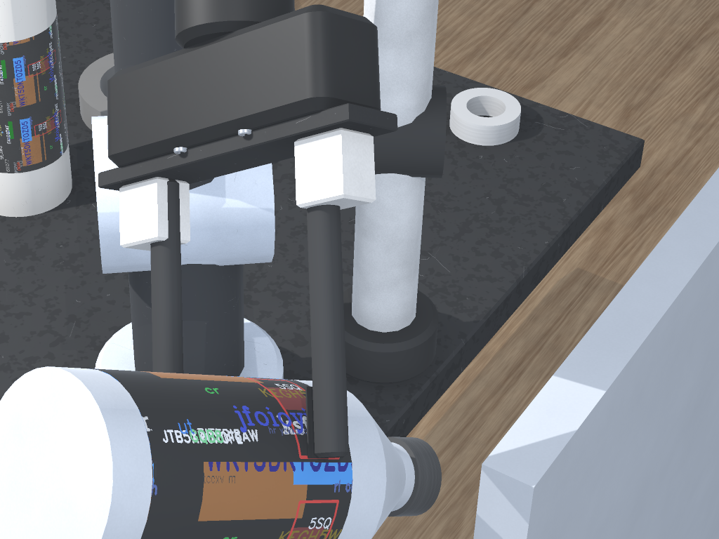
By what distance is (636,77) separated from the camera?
3033 millimetres

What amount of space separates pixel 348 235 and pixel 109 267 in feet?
1.01

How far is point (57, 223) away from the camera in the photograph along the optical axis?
1.24m

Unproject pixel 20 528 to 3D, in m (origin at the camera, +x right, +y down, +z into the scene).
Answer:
(-0.106, 0.081, 0.519)

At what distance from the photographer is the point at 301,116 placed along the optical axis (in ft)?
1.82

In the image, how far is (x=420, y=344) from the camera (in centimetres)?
109.5

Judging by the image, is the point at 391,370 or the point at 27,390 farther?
the point at 391,370

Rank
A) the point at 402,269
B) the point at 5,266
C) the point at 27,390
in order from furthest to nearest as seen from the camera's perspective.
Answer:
the point at 5,266 > the point at 402,269 > the point at 27,390

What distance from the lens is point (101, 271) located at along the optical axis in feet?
3.91

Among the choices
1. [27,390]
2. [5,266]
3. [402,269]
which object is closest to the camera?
[27,390]

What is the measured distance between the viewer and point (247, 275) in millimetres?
1194

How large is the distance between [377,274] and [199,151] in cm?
48.5

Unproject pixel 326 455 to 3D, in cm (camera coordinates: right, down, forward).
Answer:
(-1.1, 6.1, 54.5)

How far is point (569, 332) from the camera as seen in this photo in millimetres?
2465

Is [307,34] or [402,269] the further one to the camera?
[402,269]

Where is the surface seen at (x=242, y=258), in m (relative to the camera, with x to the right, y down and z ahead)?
(-0.068, -0.006, 0.972)

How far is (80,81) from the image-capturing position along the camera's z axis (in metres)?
1.34

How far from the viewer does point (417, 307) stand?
44.00 inches

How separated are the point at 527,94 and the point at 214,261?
206.4cm

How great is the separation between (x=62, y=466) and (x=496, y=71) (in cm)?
258.4

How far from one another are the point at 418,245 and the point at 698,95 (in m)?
2.03

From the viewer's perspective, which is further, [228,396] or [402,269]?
[402,269]

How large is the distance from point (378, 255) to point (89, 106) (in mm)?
366
